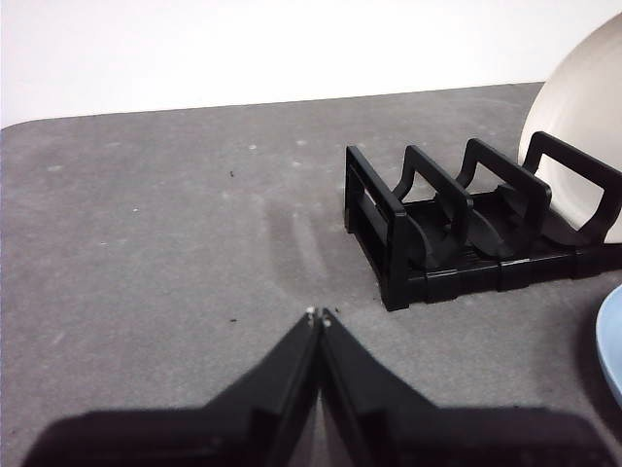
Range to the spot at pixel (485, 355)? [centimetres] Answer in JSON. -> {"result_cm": 27.3}
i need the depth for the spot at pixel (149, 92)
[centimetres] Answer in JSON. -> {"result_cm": 71.1}
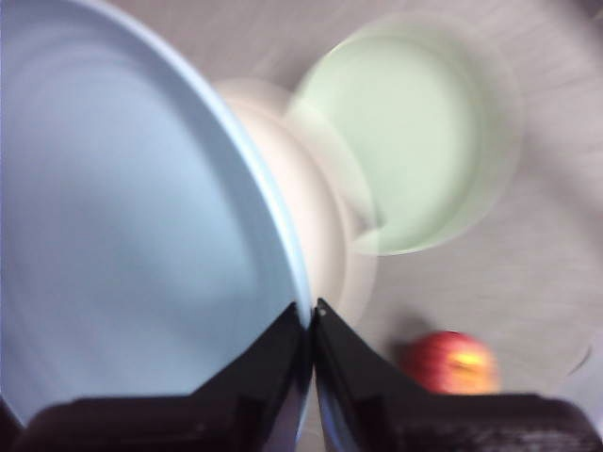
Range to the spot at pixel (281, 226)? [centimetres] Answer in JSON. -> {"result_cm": 12.4}
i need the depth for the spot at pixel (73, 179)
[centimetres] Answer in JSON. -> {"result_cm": 16.5}
